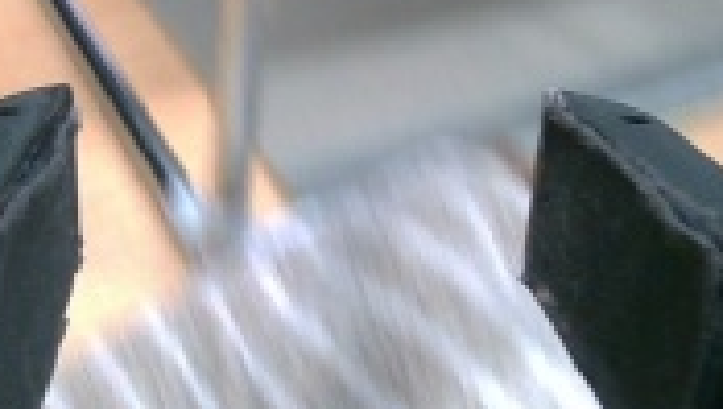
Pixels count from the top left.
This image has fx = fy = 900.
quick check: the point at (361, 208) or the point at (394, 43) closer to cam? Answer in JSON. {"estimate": "point at (361, 208)"}
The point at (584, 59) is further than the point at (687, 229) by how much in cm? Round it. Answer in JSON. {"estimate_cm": 24}
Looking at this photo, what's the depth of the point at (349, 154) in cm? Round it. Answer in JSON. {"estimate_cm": 27}
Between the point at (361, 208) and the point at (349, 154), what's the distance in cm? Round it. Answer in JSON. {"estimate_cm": 2}
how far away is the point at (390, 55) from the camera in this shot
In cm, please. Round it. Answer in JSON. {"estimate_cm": 30}
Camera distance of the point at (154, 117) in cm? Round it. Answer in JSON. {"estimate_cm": 27}
